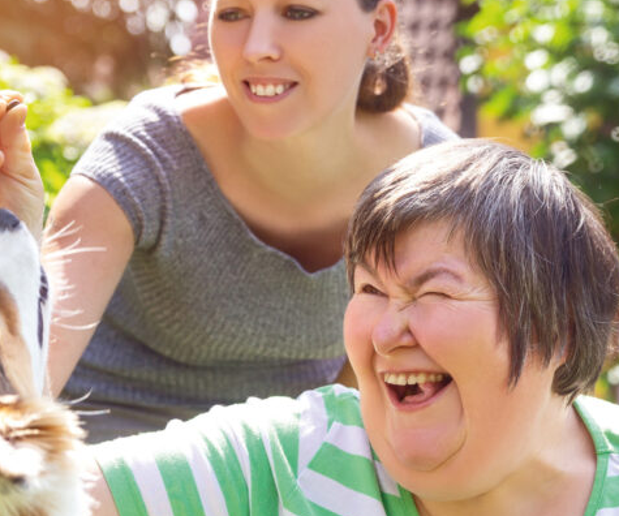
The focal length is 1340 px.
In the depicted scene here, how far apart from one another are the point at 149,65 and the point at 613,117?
2098 cm

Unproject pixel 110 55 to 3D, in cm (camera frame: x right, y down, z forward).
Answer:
(-402, -407, 2723)

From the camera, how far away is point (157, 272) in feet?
10.0

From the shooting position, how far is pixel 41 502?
1.95 metres

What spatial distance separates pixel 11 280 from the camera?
2190mm

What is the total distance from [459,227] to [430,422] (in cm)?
30

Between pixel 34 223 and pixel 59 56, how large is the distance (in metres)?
24.8

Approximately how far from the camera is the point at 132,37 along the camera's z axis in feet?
90.3

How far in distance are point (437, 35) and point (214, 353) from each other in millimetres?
9474

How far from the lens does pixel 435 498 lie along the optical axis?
209 cm

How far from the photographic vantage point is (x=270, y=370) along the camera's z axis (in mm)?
3271

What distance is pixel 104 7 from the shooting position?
27117 millimetres

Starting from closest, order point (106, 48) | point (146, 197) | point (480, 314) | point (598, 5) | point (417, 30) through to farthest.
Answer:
point (480, 314) → point (146, 197) → point (598, 5) → point (417, 30) → point (106, 48)

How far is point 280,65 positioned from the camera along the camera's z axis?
2904 mm

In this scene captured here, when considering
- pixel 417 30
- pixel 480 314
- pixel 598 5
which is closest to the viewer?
pixel 480 314

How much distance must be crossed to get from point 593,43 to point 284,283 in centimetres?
360

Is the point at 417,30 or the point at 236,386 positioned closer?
the point at 236,386

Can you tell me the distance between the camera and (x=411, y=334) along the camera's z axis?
6.57ft

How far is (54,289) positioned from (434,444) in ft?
2.87

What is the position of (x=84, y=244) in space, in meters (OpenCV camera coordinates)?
(-0.46, -0.03, 2.76)

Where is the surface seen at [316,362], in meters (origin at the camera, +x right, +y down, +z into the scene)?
(0.02, 0.26, 3.35)

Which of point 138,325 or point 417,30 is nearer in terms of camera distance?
point 138,325

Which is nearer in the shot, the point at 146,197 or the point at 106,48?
the point at 146,197
